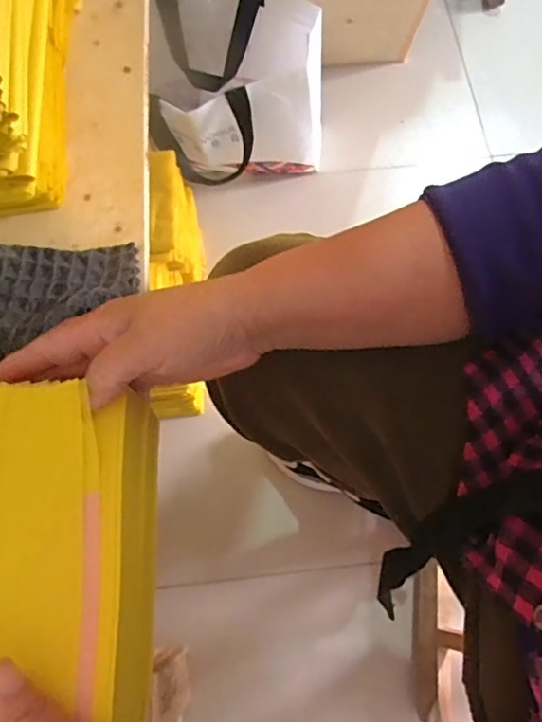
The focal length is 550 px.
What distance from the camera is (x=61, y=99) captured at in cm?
43.6

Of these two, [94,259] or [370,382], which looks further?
[94,259]

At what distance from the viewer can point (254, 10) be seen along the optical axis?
762mm

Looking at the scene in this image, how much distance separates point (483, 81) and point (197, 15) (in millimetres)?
707

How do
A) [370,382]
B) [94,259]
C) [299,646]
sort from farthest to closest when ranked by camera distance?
[299,646]
[94,259]
[370,382]

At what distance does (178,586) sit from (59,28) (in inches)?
24.53

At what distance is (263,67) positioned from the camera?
0.851 meters

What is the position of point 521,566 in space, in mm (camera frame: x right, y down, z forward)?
(127, 103, 283)

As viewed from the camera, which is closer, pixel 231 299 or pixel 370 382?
pixel 231 299

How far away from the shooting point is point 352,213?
3.056ft

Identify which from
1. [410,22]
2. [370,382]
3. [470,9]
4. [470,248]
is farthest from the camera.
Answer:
[470,9]

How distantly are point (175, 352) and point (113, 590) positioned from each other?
11.7 cm

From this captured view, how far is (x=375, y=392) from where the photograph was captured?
0.351 metres

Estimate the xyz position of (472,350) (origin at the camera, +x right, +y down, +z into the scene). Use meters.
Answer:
(0.125, -0.007, 0.338)

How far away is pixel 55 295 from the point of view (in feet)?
1.274

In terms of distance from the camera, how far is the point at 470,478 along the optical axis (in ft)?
1.131

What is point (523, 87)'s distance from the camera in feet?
3.900

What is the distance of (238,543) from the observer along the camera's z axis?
29.16 inches

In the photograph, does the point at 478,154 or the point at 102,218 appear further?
the point at 478,154

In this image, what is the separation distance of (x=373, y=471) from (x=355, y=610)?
41.7 centimetres

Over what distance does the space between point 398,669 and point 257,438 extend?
446 mm

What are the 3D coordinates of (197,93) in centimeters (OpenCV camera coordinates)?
(-12.2, -44.6, 89.3)

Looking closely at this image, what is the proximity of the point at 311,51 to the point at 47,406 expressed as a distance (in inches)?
28.89
